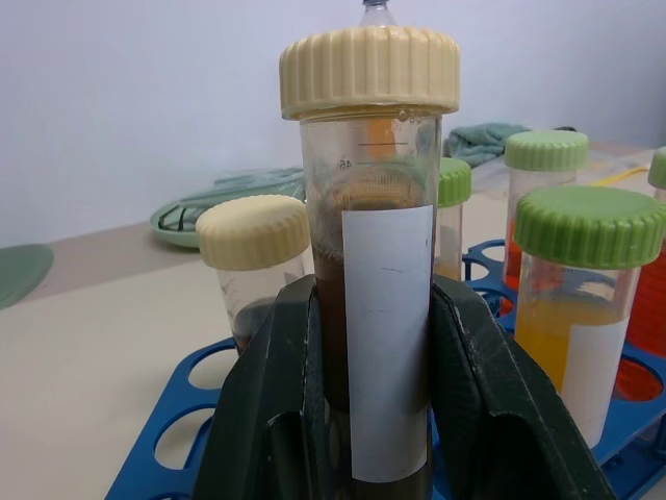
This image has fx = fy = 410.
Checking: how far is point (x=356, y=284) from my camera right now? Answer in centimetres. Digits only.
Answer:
7.4
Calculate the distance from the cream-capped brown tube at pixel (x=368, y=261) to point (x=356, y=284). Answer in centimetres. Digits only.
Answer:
0.5
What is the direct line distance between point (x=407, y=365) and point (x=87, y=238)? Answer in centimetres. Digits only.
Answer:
53.6
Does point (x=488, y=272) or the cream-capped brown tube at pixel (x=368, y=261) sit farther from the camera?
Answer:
point (x=488, y=272)
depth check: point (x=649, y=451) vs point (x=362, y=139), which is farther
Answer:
point (x=649, y=451)
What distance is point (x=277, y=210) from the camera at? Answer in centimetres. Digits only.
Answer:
12.9
